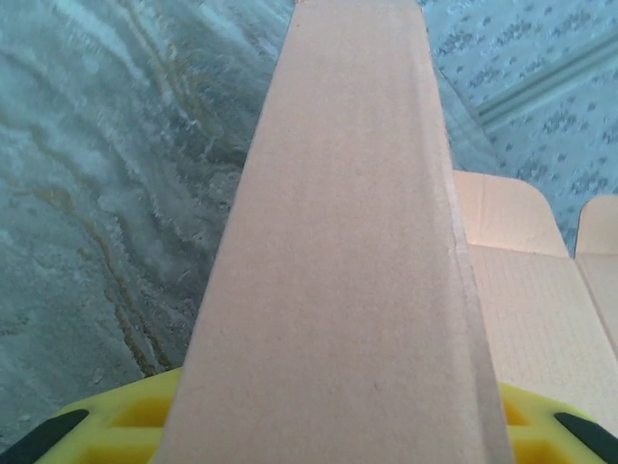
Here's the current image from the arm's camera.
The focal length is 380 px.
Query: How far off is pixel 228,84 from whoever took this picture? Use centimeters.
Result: Close to 19.1 cm.
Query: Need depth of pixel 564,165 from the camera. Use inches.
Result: It's 23.5 in away.
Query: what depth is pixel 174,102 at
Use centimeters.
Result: That's 16.1 cm.
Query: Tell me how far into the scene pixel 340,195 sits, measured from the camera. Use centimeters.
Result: Estimated at 6.6 cm.
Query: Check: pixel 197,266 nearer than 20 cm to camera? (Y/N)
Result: Y
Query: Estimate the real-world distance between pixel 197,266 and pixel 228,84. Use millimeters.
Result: 101 mm
